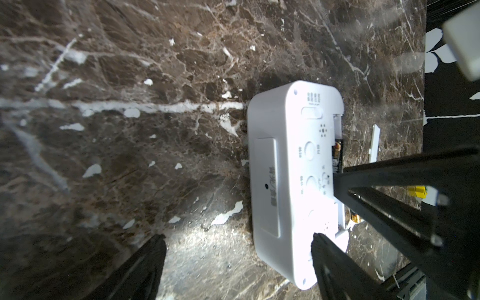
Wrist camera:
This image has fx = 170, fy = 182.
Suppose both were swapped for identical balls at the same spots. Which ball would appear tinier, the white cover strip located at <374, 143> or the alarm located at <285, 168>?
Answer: the white cover strip
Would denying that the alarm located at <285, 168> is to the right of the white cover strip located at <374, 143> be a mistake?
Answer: no
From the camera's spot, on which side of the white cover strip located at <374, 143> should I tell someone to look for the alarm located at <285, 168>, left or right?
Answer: left
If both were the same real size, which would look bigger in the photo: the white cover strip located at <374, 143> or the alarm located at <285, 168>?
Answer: the alarm
